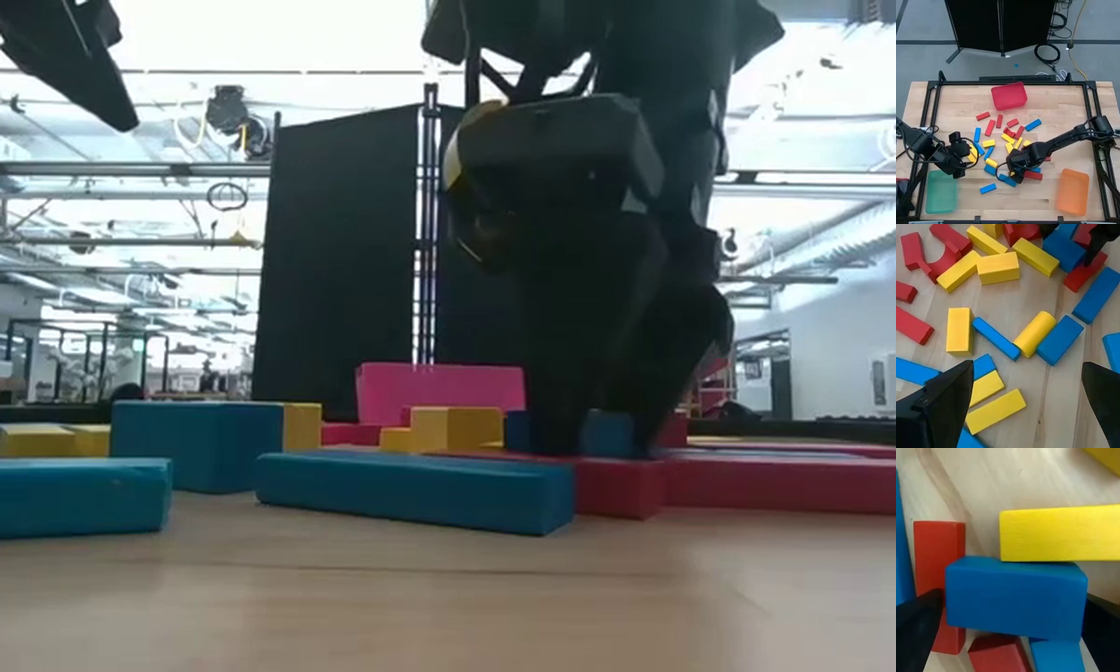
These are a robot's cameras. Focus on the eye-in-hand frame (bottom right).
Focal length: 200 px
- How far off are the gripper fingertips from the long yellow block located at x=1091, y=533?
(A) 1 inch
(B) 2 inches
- (B)
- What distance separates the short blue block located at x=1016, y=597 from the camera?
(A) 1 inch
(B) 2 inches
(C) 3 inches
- (C)
